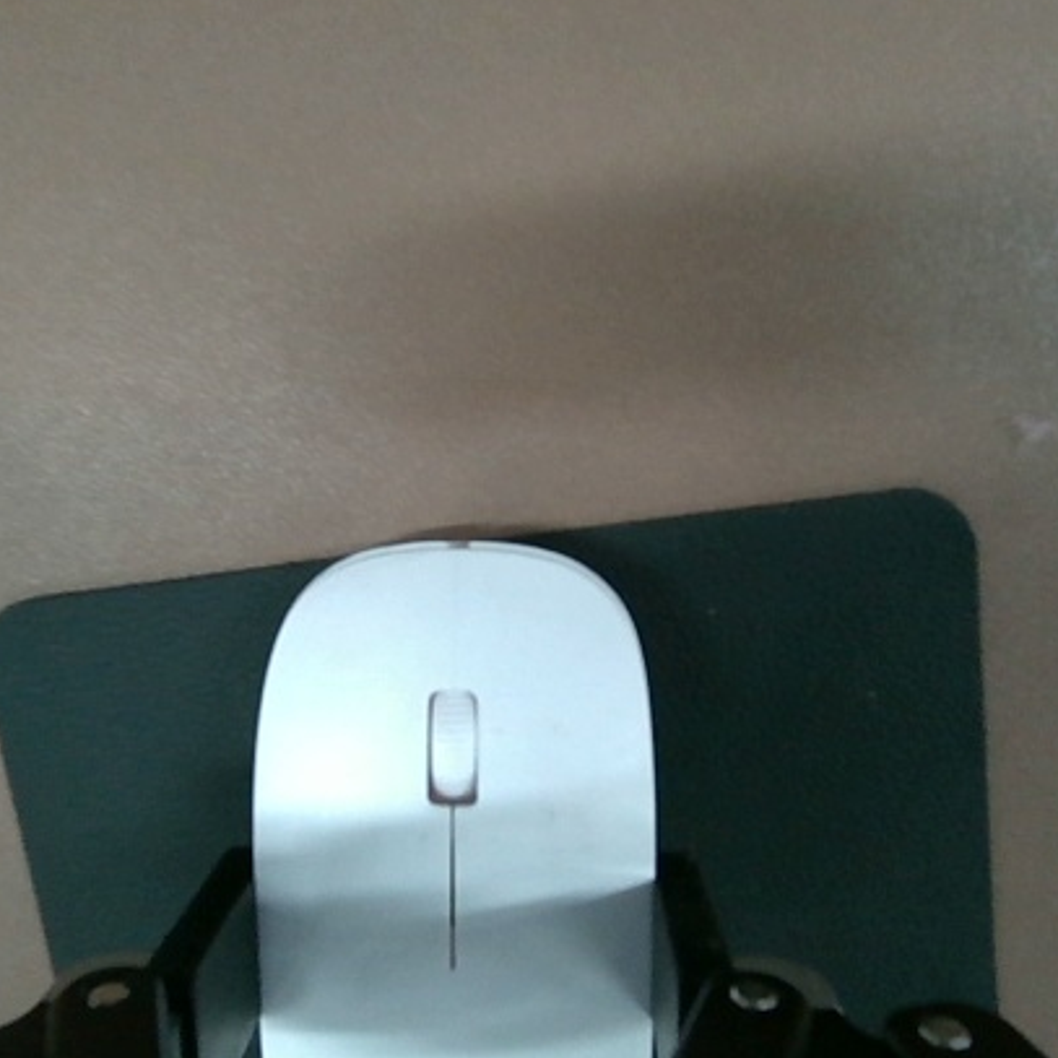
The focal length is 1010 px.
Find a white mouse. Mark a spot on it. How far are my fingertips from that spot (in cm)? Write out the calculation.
Where the fingertips would meet: at (457, 932), depth ≈ 16.4 cm
White mouse: at (456, 775), depth ≈ 14.8 cm
Forward = object depth - fingertip depth = 14.8 - 16.4 = -1.6 cm
Right of the fingertips ≈ 0.1 cm
Down from the fingertips ≈ -2.9 cm
Distance = √(forward² + right² + down²) = √((-1.6)² + 0.1² + (-2.9)²) = 3.3 cm
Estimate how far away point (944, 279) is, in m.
0.156
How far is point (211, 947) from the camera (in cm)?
12.8
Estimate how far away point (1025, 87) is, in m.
0.151
